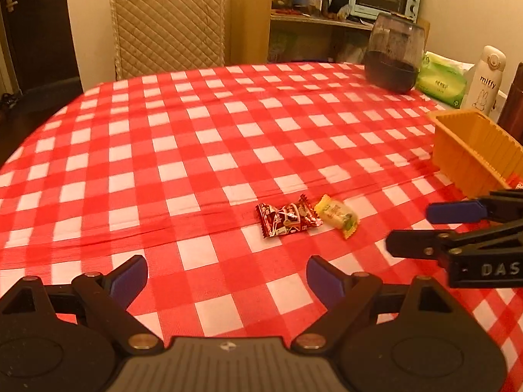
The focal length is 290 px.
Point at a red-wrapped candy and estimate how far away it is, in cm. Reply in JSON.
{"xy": [297, 216], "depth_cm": 24.1}
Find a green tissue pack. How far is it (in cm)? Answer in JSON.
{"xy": [441, 79], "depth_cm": 50.1}
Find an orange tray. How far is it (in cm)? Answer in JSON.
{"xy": [460, 157], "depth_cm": 26.5}
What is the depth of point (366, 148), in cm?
34.2
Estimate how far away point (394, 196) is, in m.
0.276
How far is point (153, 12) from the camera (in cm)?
87.3
